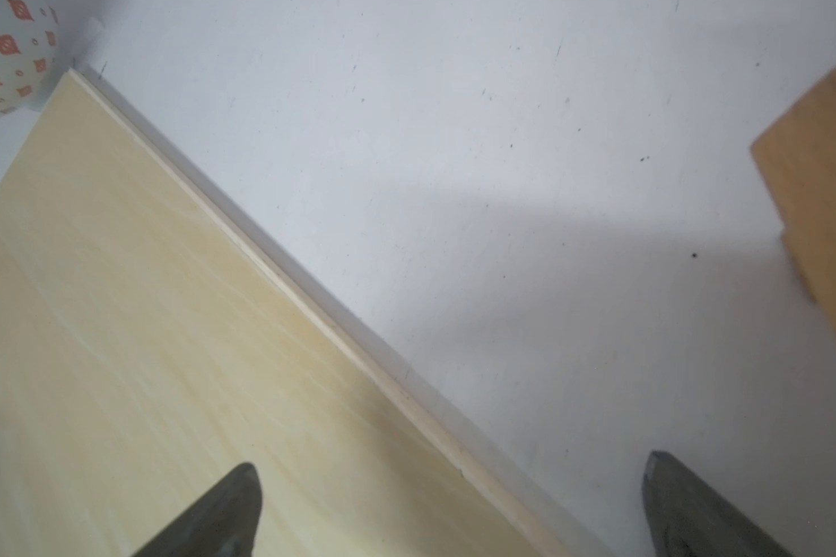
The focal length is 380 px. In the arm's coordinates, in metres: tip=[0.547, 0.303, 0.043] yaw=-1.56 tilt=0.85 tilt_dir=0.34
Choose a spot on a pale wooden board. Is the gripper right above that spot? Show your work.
Pale wooden board: pixel (114, 356)
Where the gripper would land: (445, 459)
Gap right in the image ≈ -0.166 m
Gap up in the image ≈ 0.034 m
Image right, in the arm's axes = (cos(yaw), sin(yaw)) = (cos(-1.56), sin(-1.56)) = (0.011, -1.000)
Image up, in the arm's axes = (-sin(yaw), cos(yaw)) = (1.000, 0.011)
Move = gap right * image right + gap up * image up = -0.166 * (0.011, -1.000) + 0.034 * (1.000, 0.011) = (0.032, 0.166) m
Target = tip + move = (0.547, 0.303) + (0.032, 0.166) = (0.579, 0.469) m
Distance to move = sqrt(0.032^2 + 0.166^2) = 0.169 m
Lined up (within 0.02 m)? 0.169 >= 0.02, so no
